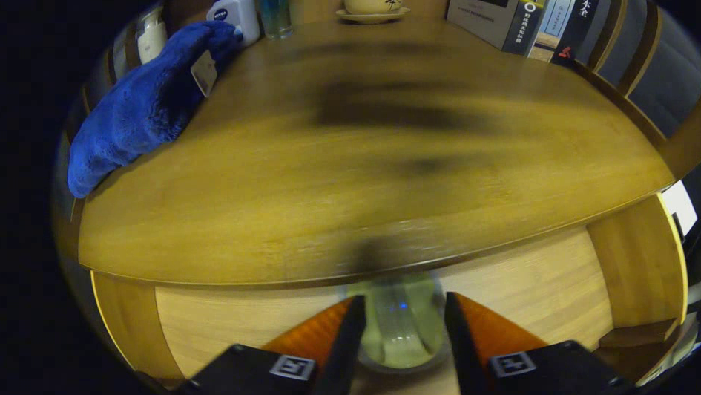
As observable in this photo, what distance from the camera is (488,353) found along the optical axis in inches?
2.18

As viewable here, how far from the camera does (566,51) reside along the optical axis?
122mm

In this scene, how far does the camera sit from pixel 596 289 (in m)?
0.11

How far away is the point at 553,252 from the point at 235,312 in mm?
261

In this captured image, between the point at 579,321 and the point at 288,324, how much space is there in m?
0.23

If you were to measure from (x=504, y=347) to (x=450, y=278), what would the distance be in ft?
0.29

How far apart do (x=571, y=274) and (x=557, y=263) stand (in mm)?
21

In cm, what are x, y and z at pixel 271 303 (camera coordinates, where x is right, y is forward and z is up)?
(-6.2, 15.1, -8.5)

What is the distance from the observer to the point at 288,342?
7.6cm

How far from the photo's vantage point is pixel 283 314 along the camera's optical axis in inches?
5.71

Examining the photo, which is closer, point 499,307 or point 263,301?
point 499,307

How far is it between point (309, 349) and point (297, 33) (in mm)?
325

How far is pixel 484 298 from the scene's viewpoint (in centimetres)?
13.2

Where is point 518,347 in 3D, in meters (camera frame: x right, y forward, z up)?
(0.056, 0.054, -0.065)

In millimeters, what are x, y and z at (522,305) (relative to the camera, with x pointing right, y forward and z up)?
(119, 123, -93)

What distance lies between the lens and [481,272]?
141 millimetres

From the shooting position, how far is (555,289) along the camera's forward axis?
0.394 feet

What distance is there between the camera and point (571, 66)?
0.436 ft

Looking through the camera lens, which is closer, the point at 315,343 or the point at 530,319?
the point at 315,343
